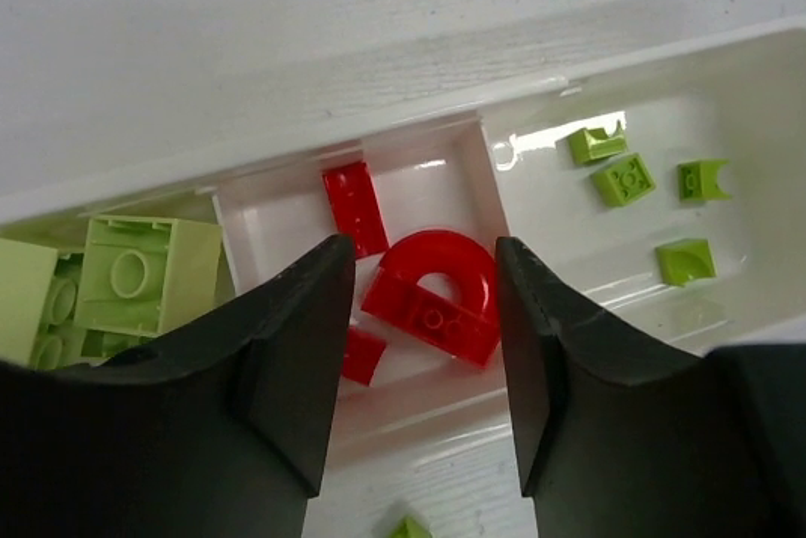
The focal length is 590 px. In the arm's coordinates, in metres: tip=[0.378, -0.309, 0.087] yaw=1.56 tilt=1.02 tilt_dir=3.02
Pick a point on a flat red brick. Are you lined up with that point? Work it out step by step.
Flat red brick: pixel (354, 207)
Going straight down, the gripper lands at: (409, 251)
Error right in the image ≈ -0.019 m
Error up in the image ≈ 0.016 m
Image right, in the arm's axes = (cos(yaw), sin(yaw)) = (cos(1.56), sin(1.56)) = (0.011, 1.000)
Image up, in the arm's axes = (-sin(yaw), cos(yaw)) = (-1.000, 0.011)
Move = error right * image right + error up * image up = -0.019 * (0.011, 1.000) + 0.016 * (-1.000, 0.011) = (-0.016, -0.019) m
Target = tip + move = (0.378, -0.309) + (-0.016, -0.019) = (0.362, -0.328) m
Distance to move = sqrt((-0.016)^2 + (-0.019)^2) = 0.025 m
Lined up (within 0.02 m)? 0.025 >= 0.02, so no
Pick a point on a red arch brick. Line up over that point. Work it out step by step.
Red arch brick: pixel (437, 294)
Going straight down, the gripper lands at: (409, 251)
Error right in the image ≈ 0.010 m
Error up in the image ≈ -0.015 m
Image right, in the arm's axes = (cos(yaw), sin(yaw)) = (cos(1.56), sin(1.56)) = (0.011, 1.000)
Image up, in the arm's axes = (-sin(yaw), cos(yaw)) = (-1.000, 0.011)
Move = error right * image right + error up * image up = 0.010 * (0.011, 1.000) + (-0.015) * (-1.000, 0.011) = (0.015, 0.010) m
Target = tip + move = (0.378, -0.309) + (0.015, 0.010) = (0.393, -0.299) m
Distance to move = sqrt(0.015^2 + 0.010^2) = 0.018 m
Already lined up (within 0.02 m)? 0.018 < 0.02, so yes
